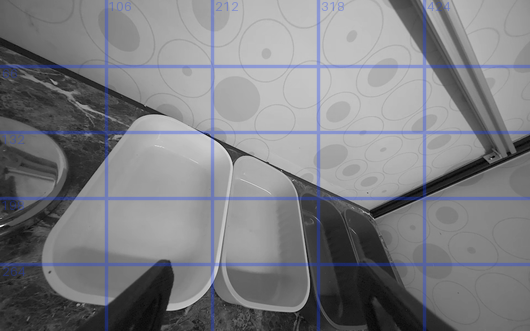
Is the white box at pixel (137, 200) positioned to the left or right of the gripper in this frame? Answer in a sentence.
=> With respect to the fingers, the white box at pixel (137, 200) is located on the left.
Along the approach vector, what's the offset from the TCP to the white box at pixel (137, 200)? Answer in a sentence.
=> In the pointing direction, the distance still to close between the jaws and the white box at pixel (137, 200) is 6.4 inches.
